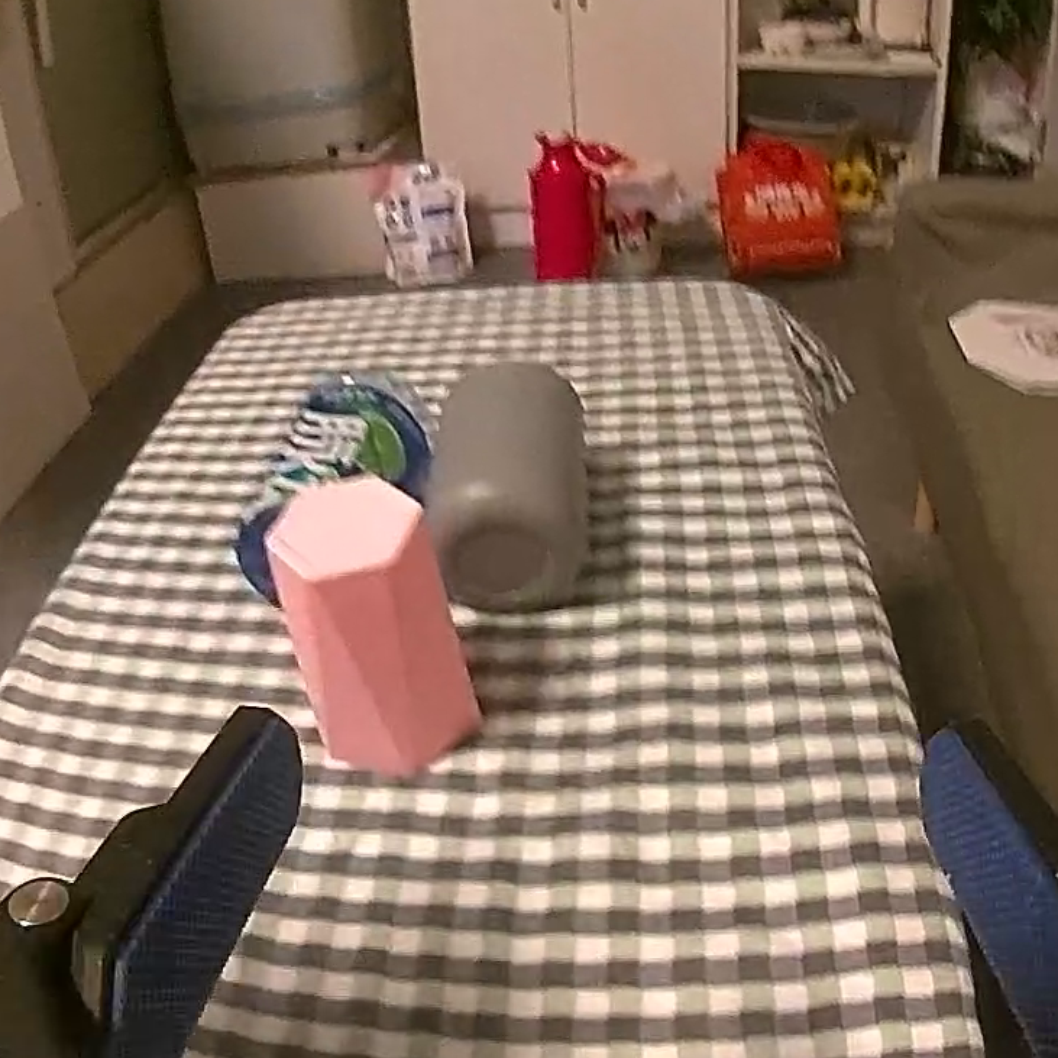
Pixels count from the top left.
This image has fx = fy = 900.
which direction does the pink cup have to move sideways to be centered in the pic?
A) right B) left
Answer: A)
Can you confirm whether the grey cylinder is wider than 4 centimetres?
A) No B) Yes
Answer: B)
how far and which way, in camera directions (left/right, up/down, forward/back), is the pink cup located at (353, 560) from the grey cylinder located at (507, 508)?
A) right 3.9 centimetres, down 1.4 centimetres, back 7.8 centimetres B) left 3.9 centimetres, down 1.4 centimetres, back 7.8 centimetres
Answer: B)
